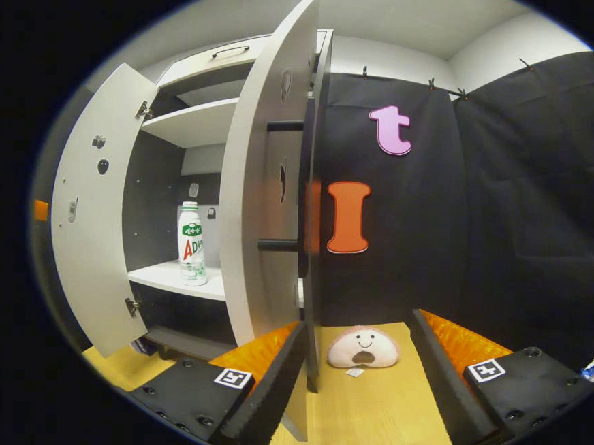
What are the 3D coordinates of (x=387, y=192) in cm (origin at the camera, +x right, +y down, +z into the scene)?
(39.1, -15.4, 87.9)

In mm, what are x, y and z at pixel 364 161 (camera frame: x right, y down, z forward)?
(288, -309, 893)

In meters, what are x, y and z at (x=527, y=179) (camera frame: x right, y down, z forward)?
(0.861, -0.209, 0.462)

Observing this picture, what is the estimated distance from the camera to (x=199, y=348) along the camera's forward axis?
0.46 m

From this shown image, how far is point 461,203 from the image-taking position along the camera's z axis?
817mm

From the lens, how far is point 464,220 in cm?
81.1

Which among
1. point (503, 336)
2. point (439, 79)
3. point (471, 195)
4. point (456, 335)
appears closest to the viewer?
point (456, 335)

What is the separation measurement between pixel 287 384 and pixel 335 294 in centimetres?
87.6

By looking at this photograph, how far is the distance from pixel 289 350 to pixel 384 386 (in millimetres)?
602

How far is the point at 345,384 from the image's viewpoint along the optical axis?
46.0cm

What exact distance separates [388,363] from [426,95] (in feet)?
4.75

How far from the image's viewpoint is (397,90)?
88.8cm

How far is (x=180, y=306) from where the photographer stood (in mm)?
693

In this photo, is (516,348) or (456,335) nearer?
(456,335)

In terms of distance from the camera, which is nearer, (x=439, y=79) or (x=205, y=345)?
(x=205, y=345)

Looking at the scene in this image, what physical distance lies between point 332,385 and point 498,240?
0.91 meters

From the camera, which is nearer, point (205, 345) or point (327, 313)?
point (205, 345)

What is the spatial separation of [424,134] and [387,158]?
0.27 m

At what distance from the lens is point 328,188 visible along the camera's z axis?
0.90m

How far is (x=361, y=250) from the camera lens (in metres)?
0.89

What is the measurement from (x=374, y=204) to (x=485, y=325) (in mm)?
849

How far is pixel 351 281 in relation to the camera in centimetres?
89.4

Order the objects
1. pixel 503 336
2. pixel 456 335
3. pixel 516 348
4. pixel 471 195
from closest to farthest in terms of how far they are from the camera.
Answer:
pixel 456 335 < pixel 516 348 < pixel 503 336 < pixel 471 195
